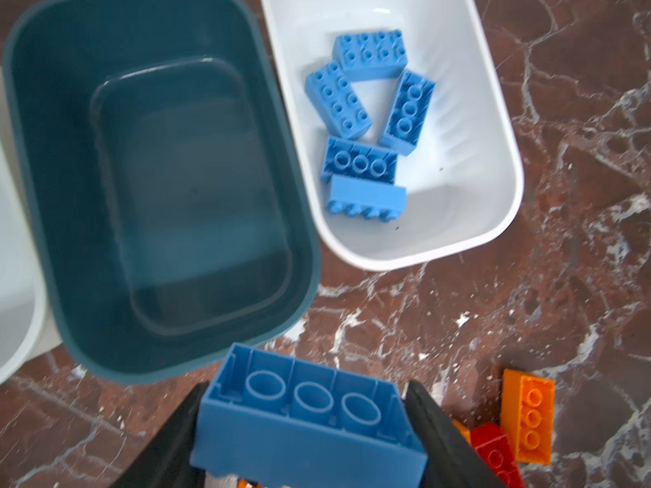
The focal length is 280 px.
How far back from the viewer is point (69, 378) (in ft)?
0.683

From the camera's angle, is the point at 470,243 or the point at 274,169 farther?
the point at 274,169

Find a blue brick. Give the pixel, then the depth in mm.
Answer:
(313, 406), 80 mm

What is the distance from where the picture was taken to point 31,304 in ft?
0.676

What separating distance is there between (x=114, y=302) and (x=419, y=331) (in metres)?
0.254

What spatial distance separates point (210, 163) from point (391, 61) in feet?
0.614

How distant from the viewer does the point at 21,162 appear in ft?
0.517

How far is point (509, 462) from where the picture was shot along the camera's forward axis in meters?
0.241

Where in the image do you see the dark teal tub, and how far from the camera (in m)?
[38, 167], 0.165 m

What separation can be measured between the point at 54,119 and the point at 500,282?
393mm

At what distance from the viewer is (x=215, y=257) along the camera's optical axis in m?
0.232

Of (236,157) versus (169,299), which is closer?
(169,299)

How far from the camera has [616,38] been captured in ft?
1.093

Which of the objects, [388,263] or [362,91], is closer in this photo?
[388,263]

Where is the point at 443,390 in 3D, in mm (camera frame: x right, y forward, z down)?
(105, 260, 124)

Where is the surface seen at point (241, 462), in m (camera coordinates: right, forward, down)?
(-0.022, 0.071, 0.053)

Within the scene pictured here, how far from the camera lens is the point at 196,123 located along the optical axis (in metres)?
0.240

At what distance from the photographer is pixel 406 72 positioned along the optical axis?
257 millimetres

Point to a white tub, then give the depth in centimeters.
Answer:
[504,159], 22.2 centimeters

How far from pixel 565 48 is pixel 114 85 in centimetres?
46.1
